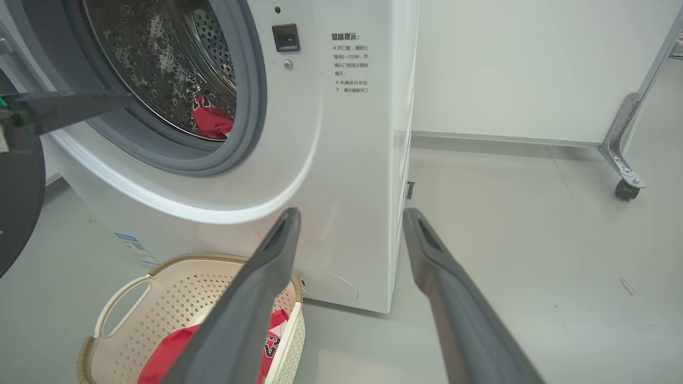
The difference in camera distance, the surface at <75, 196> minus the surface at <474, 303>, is 32.8 inches.
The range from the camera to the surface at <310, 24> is 8.2 inches.
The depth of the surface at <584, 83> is 25.3 inches.
